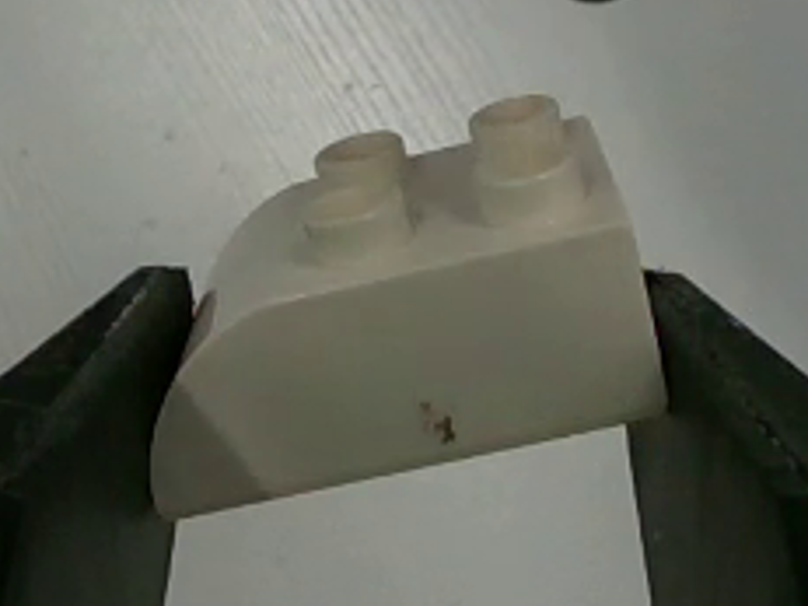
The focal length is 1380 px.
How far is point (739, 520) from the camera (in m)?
0.098
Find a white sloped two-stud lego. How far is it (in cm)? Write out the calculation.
Position in the image: (421, 306)
Endpoints: (192, 341), (634, 247)
Apparent size = √((634 - 192)² + (341 - 247)²) = 452 px
True size ≈ 4.0 cm
Depth = focal length × true size / apparent size = 1380 × 4.0 / 452 = 12.2 cm
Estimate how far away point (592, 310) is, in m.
0.120
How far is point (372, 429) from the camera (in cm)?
12.2
